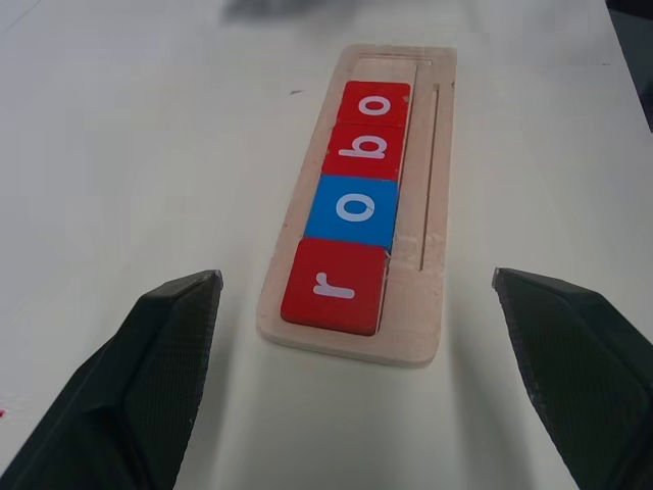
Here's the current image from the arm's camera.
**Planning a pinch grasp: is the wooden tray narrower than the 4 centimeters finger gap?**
no

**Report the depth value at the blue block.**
15.1 centimeters, roughly.

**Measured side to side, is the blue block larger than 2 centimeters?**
yes

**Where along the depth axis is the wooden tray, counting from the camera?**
Around 12.5 centimeters.

